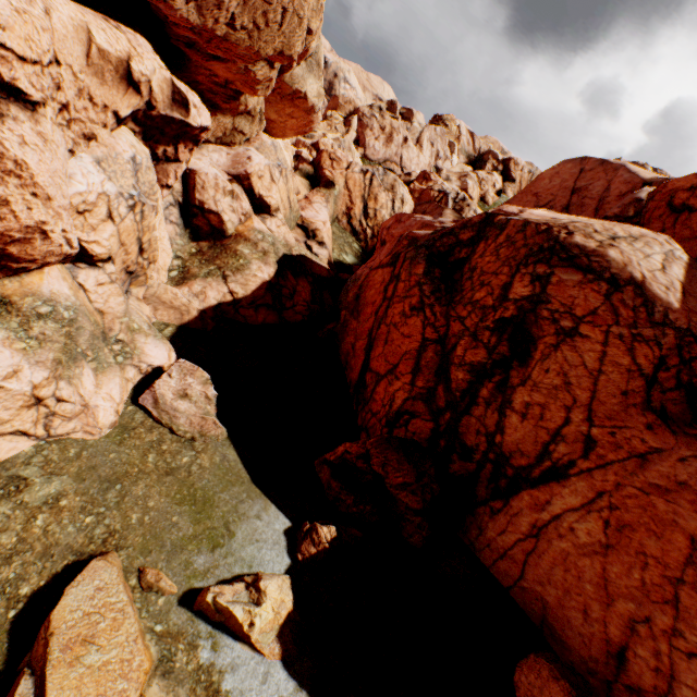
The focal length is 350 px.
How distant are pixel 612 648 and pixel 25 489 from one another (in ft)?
55.0

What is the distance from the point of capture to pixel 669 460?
1031 cm

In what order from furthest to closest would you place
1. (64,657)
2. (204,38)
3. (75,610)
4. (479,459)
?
(204,38), (479,459), (75,610), (64,657)

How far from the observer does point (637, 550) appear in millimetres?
10031

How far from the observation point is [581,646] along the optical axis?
33.5 feet

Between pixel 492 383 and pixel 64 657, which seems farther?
pixel 492 383

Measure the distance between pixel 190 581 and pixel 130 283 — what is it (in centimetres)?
1264

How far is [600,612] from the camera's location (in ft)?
33.3

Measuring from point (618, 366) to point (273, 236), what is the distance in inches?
789

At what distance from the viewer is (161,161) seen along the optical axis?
17.9 meters

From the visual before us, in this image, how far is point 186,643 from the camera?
27.0ft

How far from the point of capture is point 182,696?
24.5 ft

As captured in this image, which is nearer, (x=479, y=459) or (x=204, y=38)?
(x=479, y=459)

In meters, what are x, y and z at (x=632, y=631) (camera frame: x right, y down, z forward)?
(7.80, 7.77, 9.59)

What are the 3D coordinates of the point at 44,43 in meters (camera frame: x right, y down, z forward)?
(-7.36, -7.38, 8.42)

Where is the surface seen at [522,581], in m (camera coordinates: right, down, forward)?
(5.80, 7.77, 11.64)

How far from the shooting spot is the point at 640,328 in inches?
429

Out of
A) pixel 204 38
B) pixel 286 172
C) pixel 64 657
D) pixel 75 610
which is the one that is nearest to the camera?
pixel 64 657

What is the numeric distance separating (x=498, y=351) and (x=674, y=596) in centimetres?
801

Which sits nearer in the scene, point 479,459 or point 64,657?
point 64,657

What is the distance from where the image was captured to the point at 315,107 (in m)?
25.8

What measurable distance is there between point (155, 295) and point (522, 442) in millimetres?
17240

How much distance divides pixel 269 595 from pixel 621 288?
13.9m
